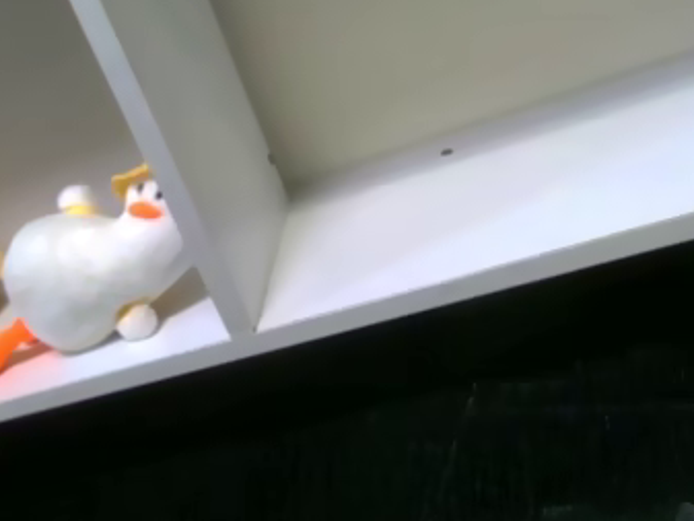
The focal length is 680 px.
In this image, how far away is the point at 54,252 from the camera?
1.108 feet

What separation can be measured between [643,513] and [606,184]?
15.0 centimetres

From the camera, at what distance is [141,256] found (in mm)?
337

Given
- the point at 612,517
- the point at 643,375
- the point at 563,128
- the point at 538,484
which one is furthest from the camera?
the point at 563,128

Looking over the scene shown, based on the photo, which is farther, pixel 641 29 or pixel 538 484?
pixel 641 29

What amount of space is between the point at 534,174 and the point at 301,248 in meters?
0.13

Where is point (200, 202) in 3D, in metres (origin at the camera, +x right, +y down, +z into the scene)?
(-0.067, -0.026, 0.305)

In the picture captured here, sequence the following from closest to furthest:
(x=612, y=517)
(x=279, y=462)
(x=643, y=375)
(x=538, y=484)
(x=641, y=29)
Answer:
(x=612, y=517)
(x=538, y=484)
(x=643, y=375)
(x=279, y=462)
(x=641, y=29)

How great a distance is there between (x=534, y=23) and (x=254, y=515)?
0.35 metres

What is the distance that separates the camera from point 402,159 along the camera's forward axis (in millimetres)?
469

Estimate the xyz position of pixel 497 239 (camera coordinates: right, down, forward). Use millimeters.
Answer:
(68, -9, 323)

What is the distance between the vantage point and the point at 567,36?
46.0 centimetres

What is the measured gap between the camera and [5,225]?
0.45 metres

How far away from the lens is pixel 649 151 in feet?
1.17

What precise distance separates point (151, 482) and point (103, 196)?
19.0 centimetres

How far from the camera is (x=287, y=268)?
1.225ft

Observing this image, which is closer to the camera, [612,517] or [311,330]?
[612,517]

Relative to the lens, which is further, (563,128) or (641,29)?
(641,29)

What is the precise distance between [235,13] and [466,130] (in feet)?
0.57

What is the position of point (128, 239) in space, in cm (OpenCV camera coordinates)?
(-11.2, -1.1, 33.7)

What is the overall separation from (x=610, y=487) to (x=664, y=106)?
22.1 centimetres

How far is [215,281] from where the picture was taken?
0.32m

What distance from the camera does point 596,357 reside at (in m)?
0.36
